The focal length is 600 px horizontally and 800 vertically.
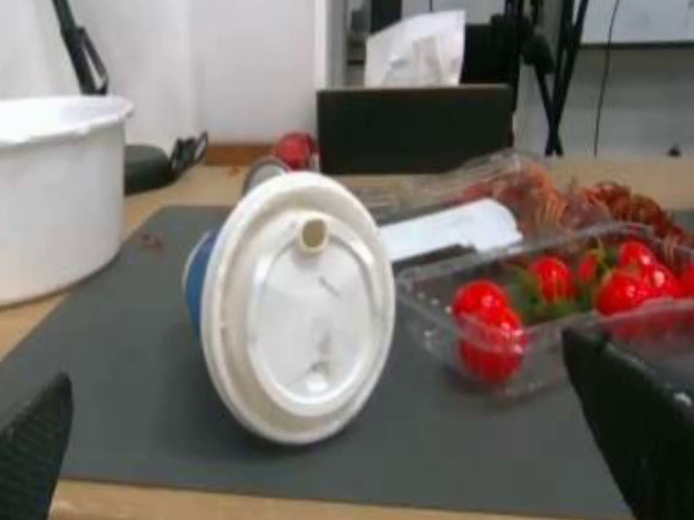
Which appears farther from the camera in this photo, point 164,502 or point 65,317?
point 65,317

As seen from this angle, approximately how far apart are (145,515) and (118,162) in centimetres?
27.3

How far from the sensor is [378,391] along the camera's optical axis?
30.7 cm

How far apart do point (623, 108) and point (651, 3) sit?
15.80 inches

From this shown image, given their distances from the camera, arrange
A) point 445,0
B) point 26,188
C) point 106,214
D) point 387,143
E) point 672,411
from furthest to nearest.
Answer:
point 445,0, point 387,143, point 106,214, point 26,188, point 672,411

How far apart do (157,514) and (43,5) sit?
30.16 inches

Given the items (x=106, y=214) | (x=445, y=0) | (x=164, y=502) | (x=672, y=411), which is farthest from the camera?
(x=445, y=0)

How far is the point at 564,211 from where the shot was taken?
18.98 inches

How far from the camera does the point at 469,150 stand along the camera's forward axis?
751mm

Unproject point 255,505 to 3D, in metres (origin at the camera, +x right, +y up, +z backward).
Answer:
(-0.037, -0.073, -0.230)

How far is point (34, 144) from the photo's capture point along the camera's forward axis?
1.189 feet

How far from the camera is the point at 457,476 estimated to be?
252 millimetres

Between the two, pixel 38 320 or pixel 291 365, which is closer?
pixel 291 365

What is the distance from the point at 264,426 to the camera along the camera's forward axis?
24.7cm

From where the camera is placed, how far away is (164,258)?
0.479m

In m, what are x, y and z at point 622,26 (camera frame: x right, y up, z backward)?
(1.065, 0.681, -2.559)

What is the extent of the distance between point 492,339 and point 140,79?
2.255ft

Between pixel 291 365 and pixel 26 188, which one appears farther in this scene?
pixel 26 188

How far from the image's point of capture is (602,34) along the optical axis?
257.5 cm

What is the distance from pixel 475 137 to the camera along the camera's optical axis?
2.453ft

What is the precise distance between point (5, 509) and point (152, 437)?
0.187 metres

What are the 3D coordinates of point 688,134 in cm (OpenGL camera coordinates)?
(148.8, 40.6, -289.2)

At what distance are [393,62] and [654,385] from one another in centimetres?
70.3
